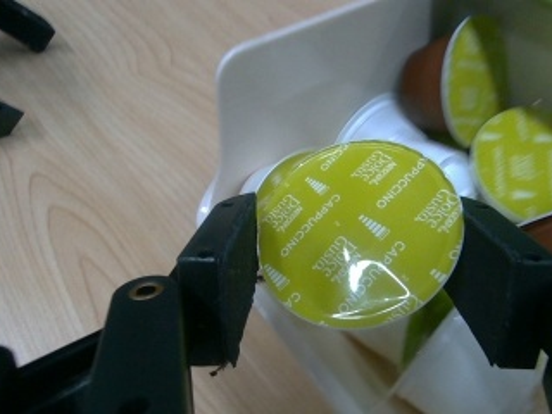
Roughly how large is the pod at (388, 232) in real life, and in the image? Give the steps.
True size ≈ 4.8 cm
Opposite edges: (257, 239), (462, 229)
Apparent size = √((462 − 257)² + (239 − 229)²) = 205 px
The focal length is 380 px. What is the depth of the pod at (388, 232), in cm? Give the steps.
Depth = focal length × true size ÷ apparent size = 380 × 4.8 ÷ 205 = 8.9 cm
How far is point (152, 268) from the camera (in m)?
0.187
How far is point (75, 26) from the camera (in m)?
0.307
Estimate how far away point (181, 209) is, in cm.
21.0
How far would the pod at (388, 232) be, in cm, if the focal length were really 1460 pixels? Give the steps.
Depth = focal length × true size ÷ apparent size = 1460 × 4.8 ÷ 205 = 34.2 cm
